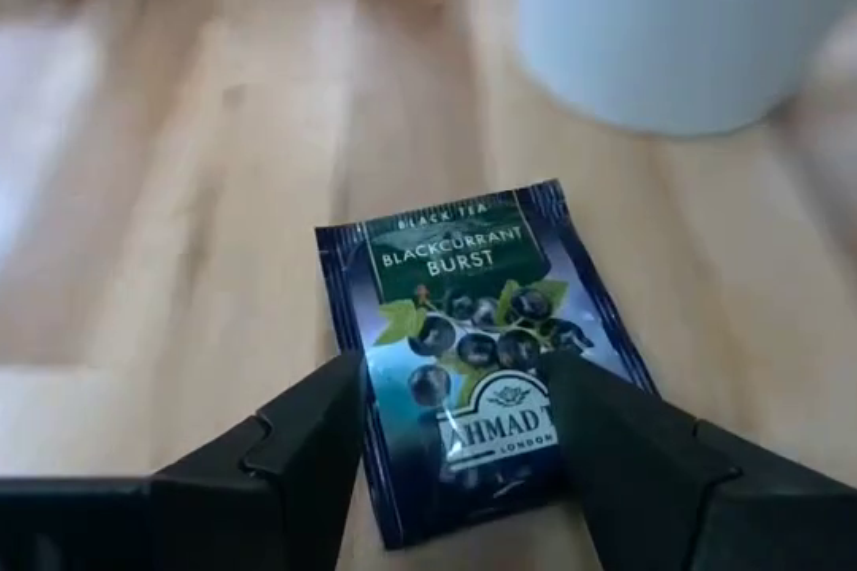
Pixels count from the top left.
To tow the white pot near [672, 57] toward the nearer side edge of the picture, do you pull it right? yes
Would a gripper starting at the left edge of the image have more or less risk of hitting the white pot near [672, 57] than one at the right edge? less
